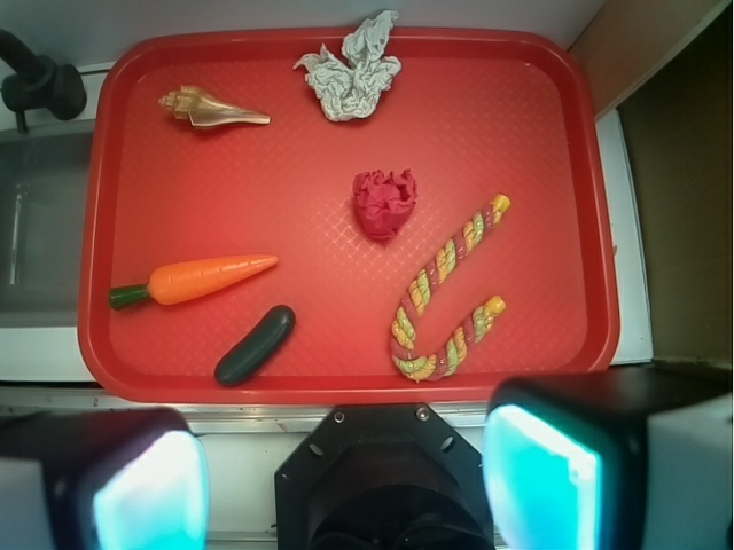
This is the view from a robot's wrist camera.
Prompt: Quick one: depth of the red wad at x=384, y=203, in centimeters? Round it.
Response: 26 cm.

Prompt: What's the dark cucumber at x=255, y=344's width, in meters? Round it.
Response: 0.02 m.

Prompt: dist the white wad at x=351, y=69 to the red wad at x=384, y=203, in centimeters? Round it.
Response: 12 cm.

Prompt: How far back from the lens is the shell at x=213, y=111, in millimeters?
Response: 287 mm.

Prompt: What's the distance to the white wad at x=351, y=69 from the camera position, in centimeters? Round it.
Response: 30 cm.

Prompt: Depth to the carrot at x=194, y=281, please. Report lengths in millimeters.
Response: 268 mm.

